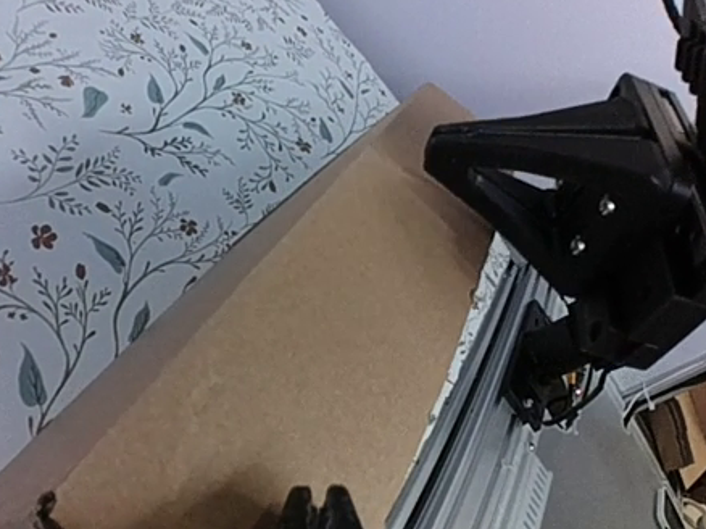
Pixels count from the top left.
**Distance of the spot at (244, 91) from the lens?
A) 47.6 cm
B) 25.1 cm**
A)

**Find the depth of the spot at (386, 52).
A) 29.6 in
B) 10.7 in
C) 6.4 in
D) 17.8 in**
A)

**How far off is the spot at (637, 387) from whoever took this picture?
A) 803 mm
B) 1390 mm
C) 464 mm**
A)

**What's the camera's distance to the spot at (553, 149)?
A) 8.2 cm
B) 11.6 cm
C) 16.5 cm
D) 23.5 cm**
C)

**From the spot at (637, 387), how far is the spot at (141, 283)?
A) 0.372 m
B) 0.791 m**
B)

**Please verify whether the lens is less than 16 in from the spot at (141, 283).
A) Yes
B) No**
A)

